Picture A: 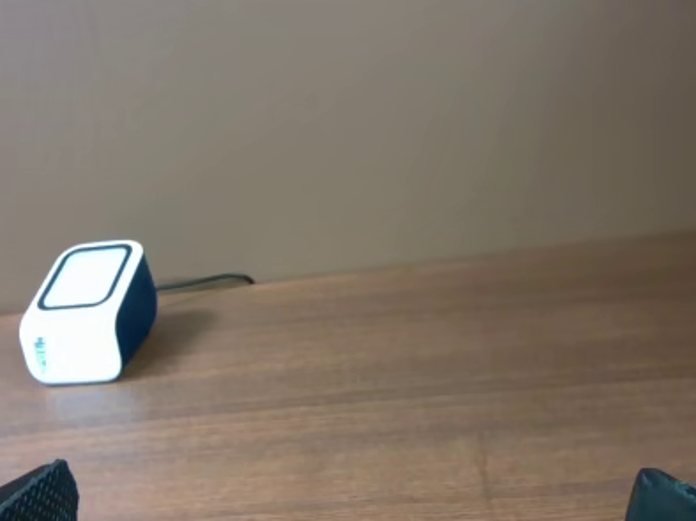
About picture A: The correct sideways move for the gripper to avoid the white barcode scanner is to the right.
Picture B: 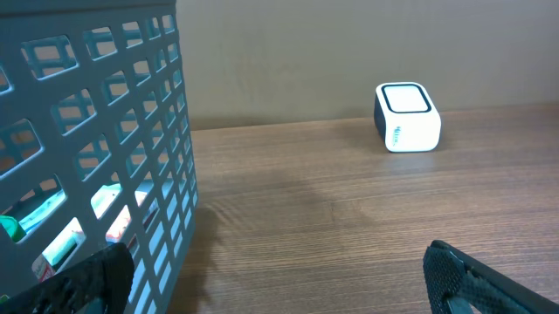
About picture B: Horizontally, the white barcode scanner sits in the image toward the right.
